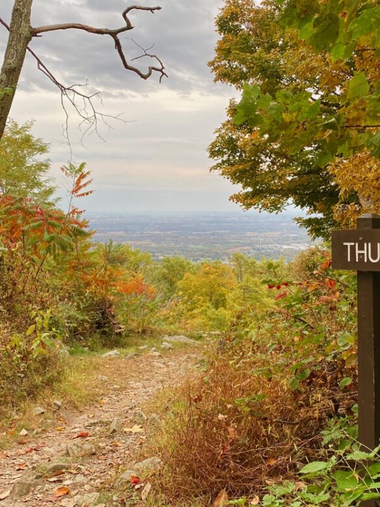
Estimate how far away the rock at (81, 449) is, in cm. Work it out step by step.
Opposite edges: (66, 450), (96, 448)
True size ≈ 28.2 cm
Apparent size = √((96 − 66)² + (450 − 448)²) = 30 px
Focal length ≈ 480 px
Depth = focal length × true size ÷ apparent size = 480 × 28.2 ÷ 30 = 451.2 cm
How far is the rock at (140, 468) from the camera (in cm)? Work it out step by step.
Opposite edges: (119, 477), (161, 459)
True size ≈ 34.6 cm
Apparent size = √((161 − 119)² + (477 − 459)²) = 46 px
Depth = focal length × true size ÷ apparent size = 480 × 34.6 ÷ 46 = 361.0 cm
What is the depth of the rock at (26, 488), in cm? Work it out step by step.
Opposite edges: (10, 494), (40, 480)
True size ≈ 26.8 cm
Apparent size = √((40 − 10)² + (494 − 480)²) = 33 px
Depth = focal length × true size ÷ apparent size = 480 × 26.8 ÷ 33 = 389.8 cm
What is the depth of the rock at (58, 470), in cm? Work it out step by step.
Opposite edges: (43, 471), (70, 466)
True size ≈ 24.0 cm
Apparent size = √((70 − 43)² + (471 − 466)²) = 27 px
Depth = focal length × true size ÷ apparent size = 480 × 24.0 ÷ 27 = 426.7 cm
